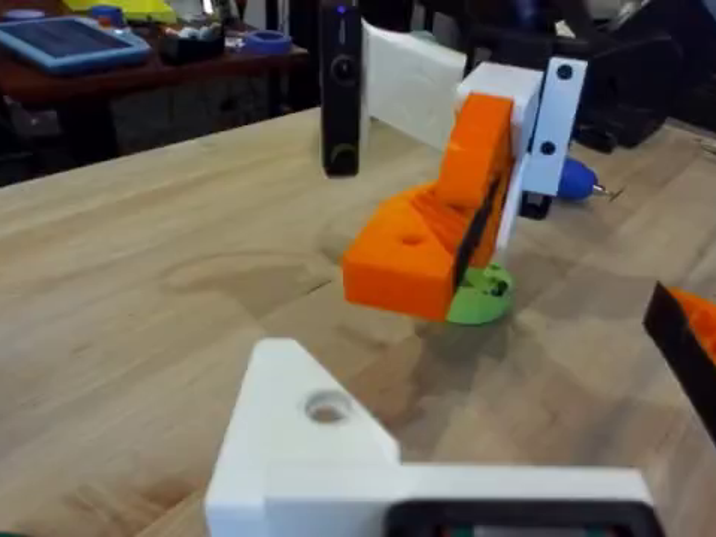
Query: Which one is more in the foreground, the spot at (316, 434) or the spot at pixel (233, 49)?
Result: The spot at (316, 434)
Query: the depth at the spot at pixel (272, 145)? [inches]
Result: 25.9 inches
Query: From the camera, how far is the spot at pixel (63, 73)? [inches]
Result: 35.6 inches
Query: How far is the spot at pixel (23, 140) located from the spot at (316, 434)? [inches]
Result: 88.8 inches
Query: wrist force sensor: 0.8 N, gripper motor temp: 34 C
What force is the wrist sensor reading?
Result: 0.8 N
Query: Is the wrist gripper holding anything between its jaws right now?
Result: No, nothing visibly held
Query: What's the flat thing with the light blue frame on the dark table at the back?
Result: Looks like a tablet
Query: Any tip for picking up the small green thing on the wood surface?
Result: Clear the orange part first, grip gently
